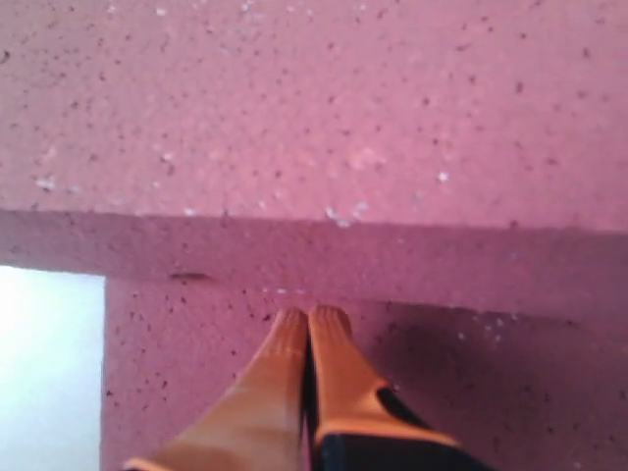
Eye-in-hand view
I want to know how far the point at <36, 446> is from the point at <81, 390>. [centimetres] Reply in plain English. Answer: Straight-line distance, the point at <36, 446> to the point at <81, 390>: 2.7 centimetres.
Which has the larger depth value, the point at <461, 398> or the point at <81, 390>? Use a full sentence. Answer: Between the point at <461, 398> and the point at <81, 390>, the greater distance from the camera belongs to the point at <81, 390>.
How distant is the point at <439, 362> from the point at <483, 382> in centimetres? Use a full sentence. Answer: The straight-line distance between the point at <483, 382> and the point at <439, 362> is 1.4 centimetres.
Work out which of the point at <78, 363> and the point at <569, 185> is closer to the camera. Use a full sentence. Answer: Between the point at <78, 363> and the point at <569, 185>, the lens is nearest to the point at <569, 185>.
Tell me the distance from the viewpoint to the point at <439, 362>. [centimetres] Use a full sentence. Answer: Measured from the camera, the point at <439, 362> is 14.9 centimetres away.
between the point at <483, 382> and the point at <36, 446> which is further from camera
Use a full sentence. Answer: In terms of distance to the camera, between the point at <483, 382> and the point at <36, 446> the larger belongs to the point at <36, 446>.
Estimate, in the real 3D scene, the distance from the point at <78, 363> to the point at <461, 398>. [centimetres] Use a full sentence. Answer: The point at <78, 363> and the point at <461, 398> are 14.8 centimetres apart.
